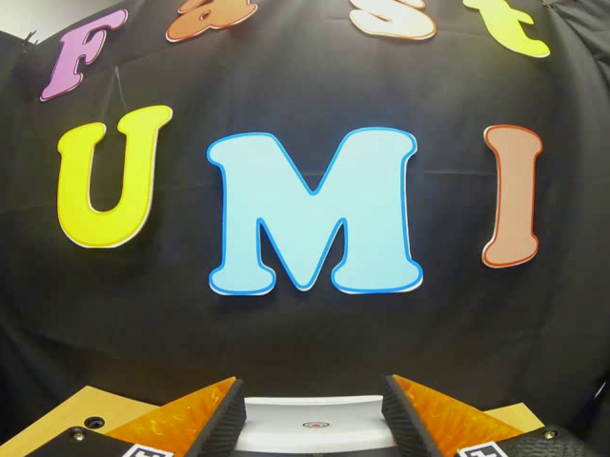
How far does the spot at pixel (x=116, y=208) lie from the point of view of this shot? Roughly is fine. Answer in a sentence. Looking through the camera, the spot at pixel (x=116, y=208) is about 471 millimeters away.
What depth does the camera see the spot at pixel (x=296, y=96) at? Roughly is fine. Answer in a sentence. Relative to the camera, the spot at pixel (x=296, y=96) sits at a depth of 455 millimeters.
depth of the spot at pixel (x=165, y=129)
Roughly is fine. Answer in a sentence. Judging by eye, the spot at pixel (x=165, y=129) is 472 millimeters from the camera.
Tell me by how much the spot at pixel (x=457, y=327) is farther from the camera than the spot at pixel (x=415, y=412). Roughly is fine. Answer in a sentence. The additional distance from the camera to the spot at pixel (x=457, y=327), beyond the spot at pixel (x=415, y=412), is 373 millimeters.
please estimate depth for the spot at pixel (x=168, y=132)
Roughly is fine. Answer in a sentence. Measured from the camera, the spot at pixel (x=168, y=132) is 472 millimeters away.
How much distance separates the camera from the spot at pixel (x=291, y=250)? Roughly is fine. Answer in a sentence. The range from the camera to the spot at pixel (x=291, y=250) is 443 millimeters.
